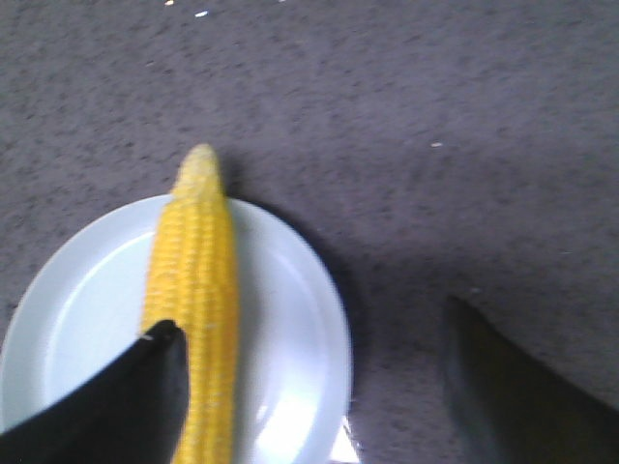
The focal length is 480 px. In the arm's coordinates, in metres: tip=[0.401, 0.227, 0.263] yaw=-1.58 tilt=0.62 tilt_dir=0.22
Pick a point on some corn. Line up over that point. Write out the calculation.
Corn: pixel (191, 290)
Spot straight below the gripper: (360, 343)
Offset right in the image ≈ -0.071 m
Offset up in the image ≈ 0.025 m
Image right, in the arm's axes = (cos(yaw), sin(yaw)) = (cos(-1.58), sin(-1.58)) = (-0.009, -1.000)
Image up, in the arm's axes = (-sin(yaw), cos(yaw)) = (1.000, -0.009)
Move = offset right * image right + offset up * image up = -0.071 * (-0.009, -1.000) + 0.025 * (1.000, -0.009) = (0.026, 0.071) m
New position = tip + move = (0.401, 0.227) + (0.026, 0.071) = (0.427, 0.298) m
Length of the move = sqrt(0.026^2 + 0.071^2) = 0.076 m
Lined up before the move (within 0.02 m)? 0.076 >= 0.02, so no
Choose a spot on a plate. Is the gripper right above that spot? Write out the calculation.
Plate: pixel (75, 319)
Spot straight below the gripper: (360, 343)
Offset right in the image ≈ -0.157 m
Offset up in the image ≈ 0.017 m
Image right, in the arm's axes = (cos(yaw), sin(yaw)) = (cos(-1.58), sin(-1.58)) = (-0.009, -1.000)
Image up, in the arm's axes = (-sin(yaw), cos(yaw)) = (1.000, -0.009)
Move = offset right * image right + offset up * image up = -0.157 * (-0.009, -1.000) + 0.017 * (1.000, -0.009) = (0.018, 0.157) m
New position = tip + move = (0.401, 0.227) + (0.018, 0.157) = (0.419, 0.384) m
Length of the move = sqrt(0.018^2 + 0.157^2) = 0.158 m
Lined up (within 0.02 m)? 0.158 >= 0.02, so no
